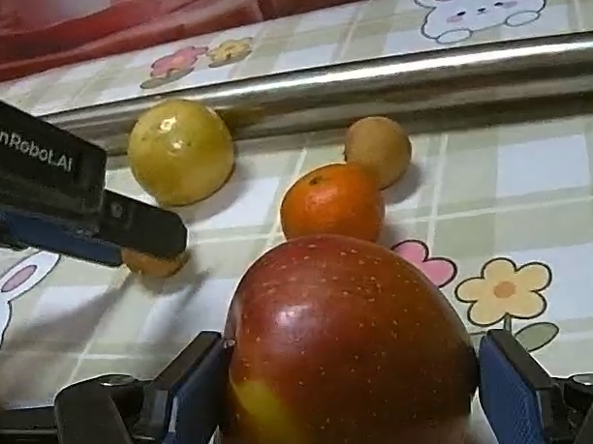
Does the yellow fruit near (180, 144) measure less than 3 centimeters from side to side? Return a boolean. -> False
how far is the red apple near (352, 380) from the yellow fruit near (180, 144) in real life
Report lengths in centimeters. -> Just about 21.7 centimeters.
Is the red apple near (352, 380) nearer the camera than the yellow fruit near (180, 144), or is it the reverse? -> The red apple, it seems.
